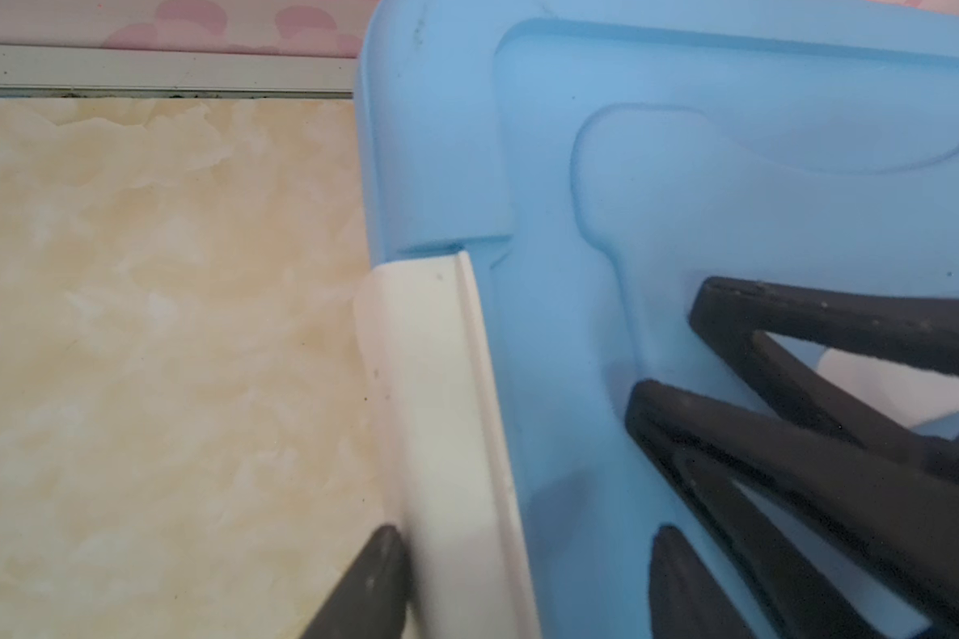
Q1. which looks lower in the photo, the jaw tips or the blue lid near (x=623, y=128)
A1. the jaw tips

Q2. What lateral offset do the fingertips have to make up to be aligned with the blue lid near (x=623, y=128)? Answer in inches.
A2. right: 1.0

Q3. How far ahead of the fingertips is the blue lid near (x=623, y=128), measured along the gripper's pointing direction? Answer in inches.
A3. 2.9

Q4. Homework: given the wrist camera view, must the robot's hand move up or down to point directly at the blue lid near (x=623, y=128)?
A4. up

